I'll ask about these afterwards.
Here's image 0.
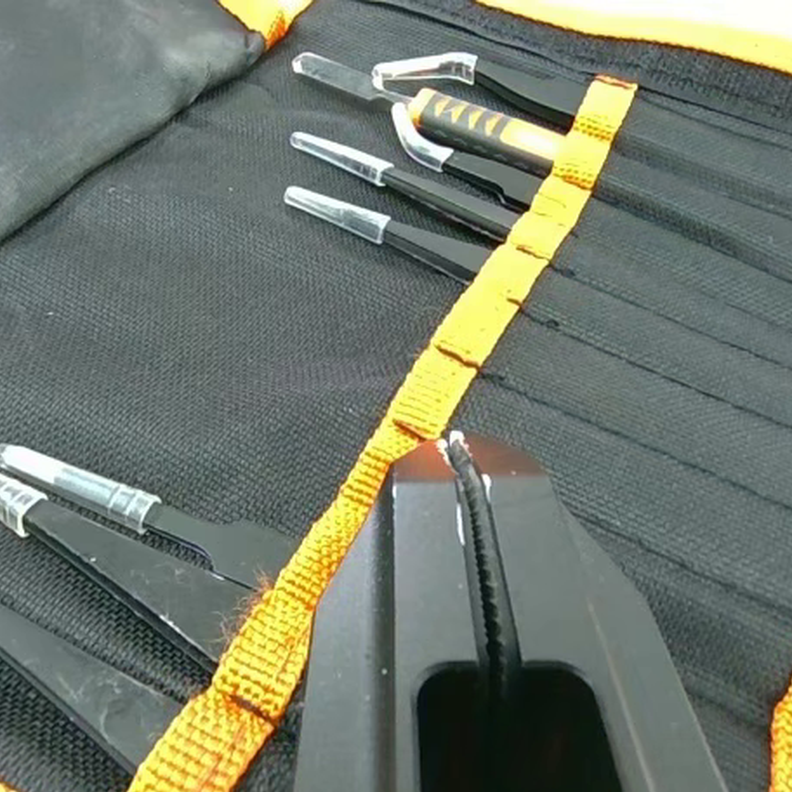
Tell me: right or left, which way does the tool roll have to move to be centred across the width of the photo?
right
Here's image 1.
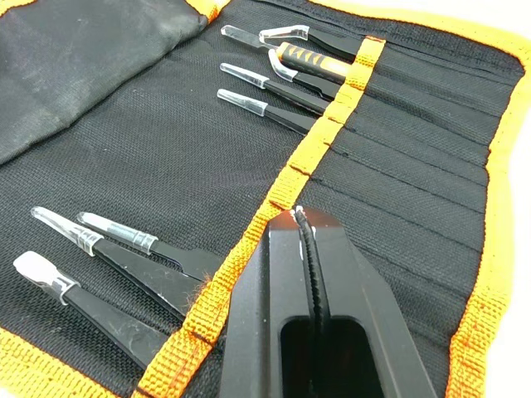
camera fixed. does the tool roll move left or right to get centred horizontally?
right
